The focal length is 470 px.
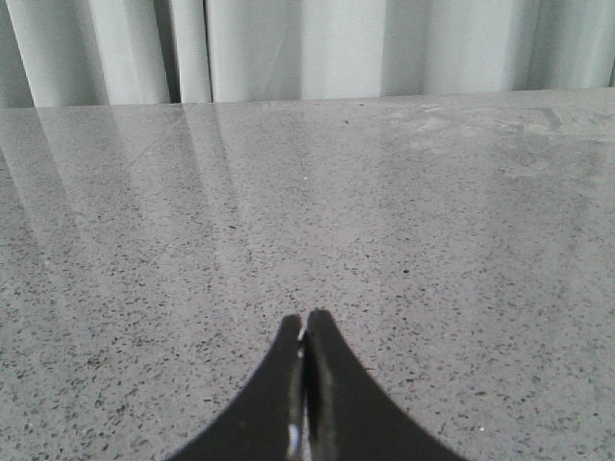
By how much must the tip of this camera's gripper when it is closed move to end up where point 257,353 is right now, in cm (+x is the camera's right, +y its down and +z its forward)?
(-2.5, 3.1, 10.6)

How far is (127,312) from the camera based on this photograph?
0.26 metres

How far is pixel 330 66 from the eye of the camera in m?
0.64

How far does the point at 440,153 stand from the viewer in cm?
44.4

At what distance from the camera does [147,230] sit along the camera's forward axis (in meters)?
0.34

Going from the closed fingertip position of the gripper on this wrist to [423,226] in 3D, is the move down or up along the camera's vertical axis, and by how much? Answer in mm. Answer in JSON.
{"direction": "up", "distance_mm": 27}

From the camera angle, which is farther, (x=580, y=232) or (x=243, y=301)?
(x=580, y=232)

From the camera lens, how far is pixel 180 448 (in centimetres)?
18.1

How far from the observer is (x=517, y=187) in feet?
1.21

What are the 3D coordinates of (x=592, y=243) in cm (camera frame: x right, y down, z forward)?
(17.7, 1.5, 29.3)

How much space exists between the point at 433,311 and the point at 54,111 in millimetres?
606

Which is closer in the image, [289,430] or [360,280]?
[289,430]

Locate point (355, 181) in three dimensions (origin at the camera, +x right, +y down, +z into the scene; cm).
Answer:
(4.3, -3.2, 39.7)

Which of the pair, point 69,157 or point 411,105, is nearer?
point 69,157

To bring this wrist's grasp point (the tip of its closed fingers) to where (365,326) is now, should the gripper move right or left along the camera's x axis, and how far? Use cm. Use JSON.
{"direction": "right", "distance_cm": 2.8}

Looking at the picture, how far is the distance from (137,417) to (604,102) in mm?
597

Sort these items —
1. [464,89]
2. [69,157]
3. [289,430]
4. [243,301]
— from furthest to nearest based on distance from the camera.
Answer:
[464,89], [69,157], [243,301], [289,430]

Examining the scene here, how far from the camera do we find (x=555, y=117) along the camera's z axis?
517mm

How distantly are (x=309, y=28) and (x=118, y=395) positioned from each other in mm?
534

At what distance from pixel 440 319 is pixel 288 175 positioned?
0.705ft

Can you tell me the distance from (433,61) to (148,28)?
0.38 metres

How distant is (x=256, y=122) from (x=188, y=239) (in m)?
0.28

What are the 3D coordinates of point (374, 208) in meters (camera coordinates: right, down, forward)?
(0.052, -0.008, 0.349)

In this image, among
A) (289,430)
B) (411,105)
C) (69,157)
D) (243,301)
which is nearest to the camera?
(289,430)

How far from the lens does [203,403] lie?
0.651 ft

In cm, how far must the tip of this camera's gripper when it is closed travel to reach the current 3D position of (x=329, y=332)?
1.8

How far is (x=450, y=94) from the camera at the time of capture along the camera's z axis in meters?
0.65
